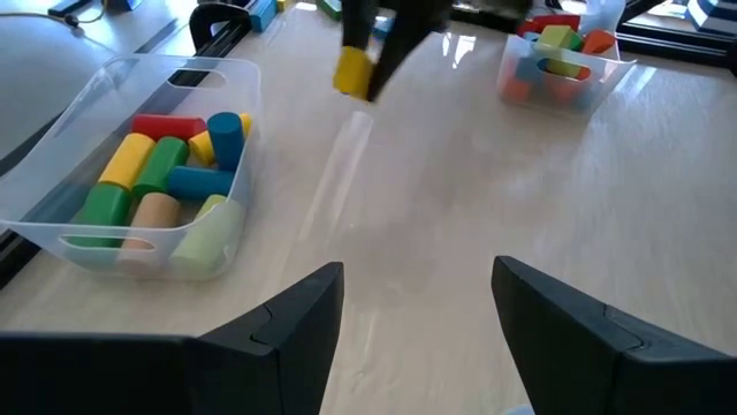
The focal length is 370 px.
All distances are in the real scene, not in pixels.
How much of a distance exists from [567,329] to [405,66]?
0.491 m

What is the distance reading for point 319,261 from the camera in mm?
314

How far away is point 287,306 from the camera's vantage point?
0.071 metres

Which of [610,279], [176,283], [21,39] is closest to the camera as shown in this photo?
[176,283]

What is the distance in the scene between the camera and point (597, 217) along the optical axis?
36.4cm

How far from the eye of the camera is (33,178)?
268mm

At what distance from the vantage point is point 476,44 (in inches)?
21.97

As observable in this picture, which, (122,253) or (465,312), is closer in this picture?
(122,253)

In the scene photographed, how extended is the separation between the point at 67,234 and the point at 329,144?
241 millimetres

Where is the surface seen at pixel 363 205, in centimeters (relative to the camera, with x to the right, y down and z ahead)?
(-0.8, -0.5, 35.3)

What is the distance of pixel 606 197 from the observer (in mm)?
382

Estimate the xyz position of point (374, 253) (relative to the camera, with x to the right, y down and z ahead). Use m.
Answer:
(0.002, 0.036, 0.322)

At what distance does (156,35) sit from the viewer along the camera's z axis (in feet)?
7.125

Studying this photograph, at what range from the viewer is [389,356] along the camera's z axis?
0.883 ft

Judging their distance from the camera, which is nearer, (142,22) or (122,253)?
(122,253)

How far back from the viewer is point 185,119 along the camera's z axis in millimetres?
364

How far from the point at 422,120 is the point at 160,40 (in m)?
2.306

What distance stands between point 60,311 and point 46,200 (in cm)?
8.7

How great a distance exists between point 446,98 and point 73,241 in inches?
15.84

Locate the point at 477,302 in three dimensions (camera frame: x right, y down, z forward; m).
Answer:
(0.085, 0.073, 0.299)

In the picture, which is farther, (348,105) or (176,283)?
(348,105)

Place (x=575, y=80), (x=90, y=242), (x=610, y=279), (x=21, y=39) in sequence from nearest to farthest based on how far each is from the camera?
1. (x=90, y=242)
2. (x=610, y=279)
3. (x=575, y=80)
4. (x=21, y=39)

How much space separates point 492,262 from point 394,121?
0.658ft
